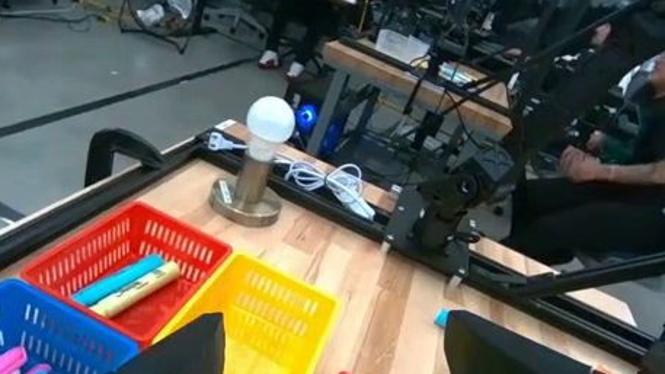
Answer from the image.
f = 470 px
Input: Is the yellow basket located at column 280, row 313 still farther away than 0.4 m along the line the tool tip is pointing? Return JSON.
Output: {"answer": false}
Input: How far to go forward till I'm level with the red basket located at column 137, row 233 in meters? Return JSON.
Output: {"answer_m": 0.356}
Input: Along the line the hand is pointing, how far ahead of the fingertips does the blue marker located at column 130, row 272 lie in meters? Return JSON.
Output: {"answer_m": 0.315}
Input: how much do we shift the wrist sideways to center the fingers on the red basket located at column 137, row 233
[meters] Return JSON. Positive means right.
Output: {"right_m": -0.172}
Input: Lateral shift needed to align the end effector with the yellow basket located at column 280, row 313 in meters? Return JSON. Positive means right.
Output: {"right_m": -0.028}
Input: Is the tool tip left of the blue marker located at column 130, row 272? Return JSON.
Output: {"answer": false}
